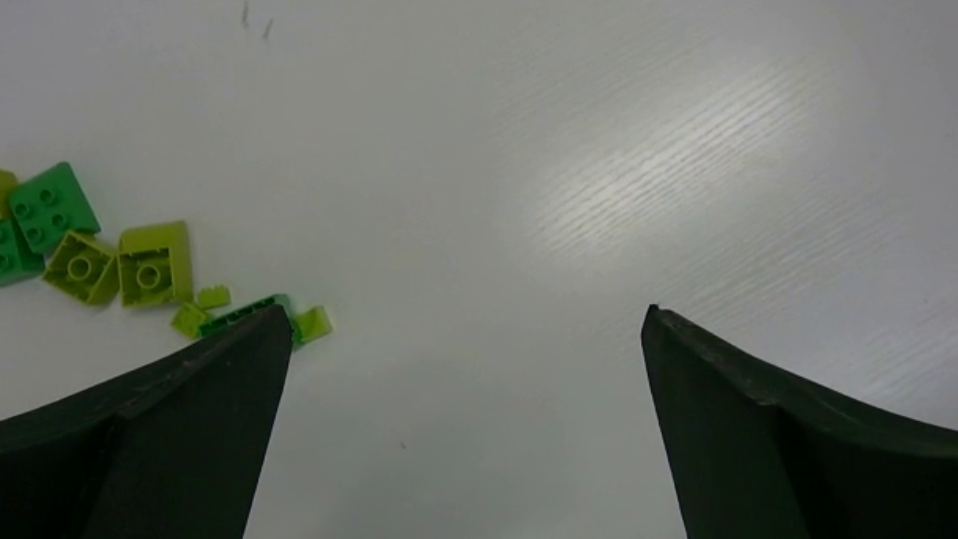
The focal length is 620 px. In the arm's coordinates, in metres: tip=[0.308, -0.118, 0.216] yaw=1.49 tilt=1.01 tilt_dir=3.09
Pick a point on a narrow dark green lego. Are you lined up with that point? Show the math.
Narrow dark green lego: pixel (7, 260)
Where the gripper would land if it went straight down: (495, 327)
Error right in the picture ≈ -0.274 m
Error up in the picture ≈ 0.039 m
Picture right, in the arm's axes = (cos(yaw), sin(yaw)) = (cos(1.49), sin(1.49)) = (0.081, 0.997)
Picture up, in the arm's axes = (-sin(yaw), cos(yaw)) = (-0.997, 0.081)
Move = error right × picture right + error up × picture up = -0.274 × (0.081, 0.997) + 0.039 × (-0.997, 0.081) = (-0.061, -0.270) m
Goal = tip + move = (0.308, -0.118) + (-0.061, -0.270) = (0.247, -0.388) m
Distance to move = √((-0.061)² + (-0.270)²) = 0.277 m
Lined up (within 0.02 m)? 0.277 ≥ 0.02, so no
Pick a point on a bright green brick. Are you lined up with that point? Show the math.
Bright green brick: pixel (155, 252)
Where the gripper would land if it went straight down: (495, 327)
Error right in the picture ≈ -0.193 m
Error up in the picture ≈ 0.044 m
Picture right, in the arm's axes = (cos(yaw), sin(yaw)) = (cos(1.49), sin(1.49)) = (0.081, 0.997)
Picture up, in the arm's axes = (-sin(yaw), cos(yaw)) = (-0.997, 0.081)
Move = error right × picture right + error up × picture up = -0.193 × (0.081, 0.997) + 0.044 × (-0.997, 0.081) = (-0.060, -0.189) m
Goal = tip + move = (0.308, -0.118) + (-0.060, -0.189) = (0.248, -0.307) m
Distance to move = √((-0.060)² + (-0.189)²) = 0.198 m
Lined up (within 0.02 m)? 0.198 ≥ 0.02, so no
